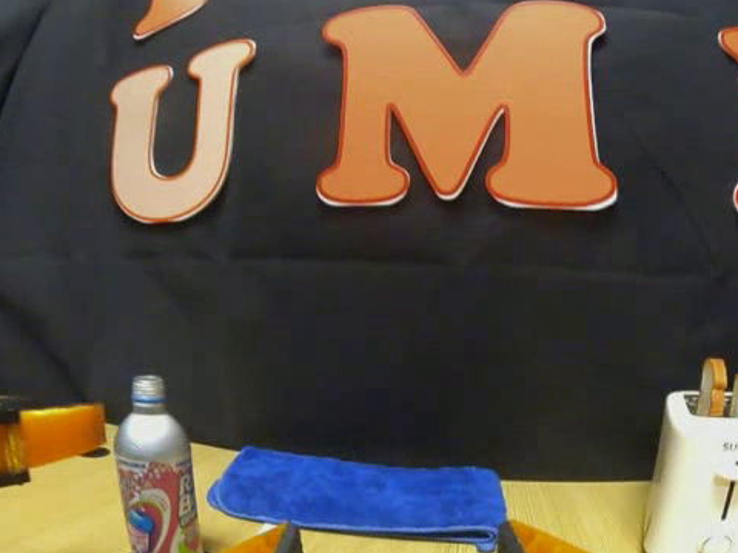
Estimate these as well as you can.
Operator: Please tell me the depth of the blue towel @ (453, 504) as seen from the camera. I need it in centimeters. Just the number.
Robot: 50.9
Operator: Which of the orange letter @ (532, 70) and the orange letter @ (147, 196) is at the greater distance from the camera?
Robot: orange letter @ (147, 196)
